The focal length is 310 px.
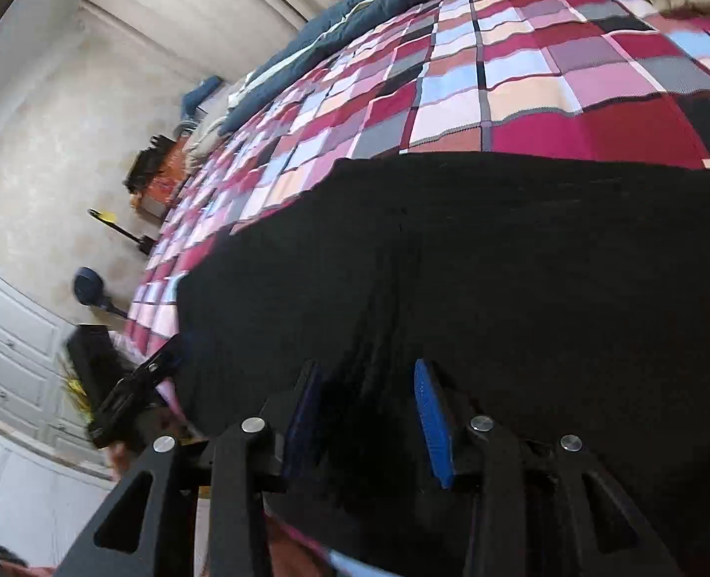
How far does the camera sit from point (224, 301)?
0.26 metres

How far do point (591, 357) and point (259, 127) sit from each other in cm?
82.5

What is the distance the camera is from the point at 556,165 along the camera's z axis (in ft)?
0.37

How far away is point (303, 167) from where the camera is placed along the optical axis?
341 mm

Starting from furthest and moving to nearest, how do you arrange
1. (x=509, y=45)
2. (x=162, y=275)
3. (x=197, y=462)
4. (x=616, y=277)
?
(x=162, y=275) → (x=509, y=45) → (x=616, y=277) → (x=197, y=462)

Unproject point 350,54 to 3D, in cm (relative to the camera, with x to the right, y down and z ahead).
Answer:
(-1.7, -51.8, 53.1)

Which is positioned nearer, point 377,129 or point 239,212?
point 377,129

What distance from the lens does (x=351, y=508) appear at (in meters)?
0.11

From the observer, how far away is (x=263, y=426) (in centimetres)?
7.3

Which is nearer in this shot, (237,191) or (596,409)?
(596,409)

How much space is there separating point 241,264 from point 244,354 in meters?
0.09

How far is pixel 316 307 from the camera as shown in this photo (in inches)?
6.92

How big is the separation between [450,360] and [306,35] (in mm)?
1122

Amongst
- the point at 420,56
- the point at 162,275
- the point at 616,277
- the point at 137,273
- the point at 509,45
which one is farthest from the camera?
the point at 137,273

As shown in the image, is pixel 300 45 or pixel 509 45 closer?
pixel 509 45

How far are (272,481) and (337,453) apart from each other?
71 mm

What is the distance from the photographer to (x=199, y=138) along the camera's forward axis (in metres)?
1.15

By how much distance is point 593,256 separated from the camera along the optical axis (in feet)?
0.30

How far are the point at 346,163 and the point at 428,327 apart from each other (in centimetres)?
15.0

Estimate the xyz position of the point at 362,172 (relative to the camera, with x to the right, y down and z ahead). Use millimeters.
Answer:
(5, -80, 200)

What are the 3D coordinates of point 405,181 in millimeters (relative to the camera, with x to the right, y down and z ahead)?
(29, -63, 169)

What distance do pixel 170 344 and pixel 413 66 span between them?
40.2 centimetres

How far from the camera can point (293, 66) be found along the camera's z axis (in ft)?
2.35
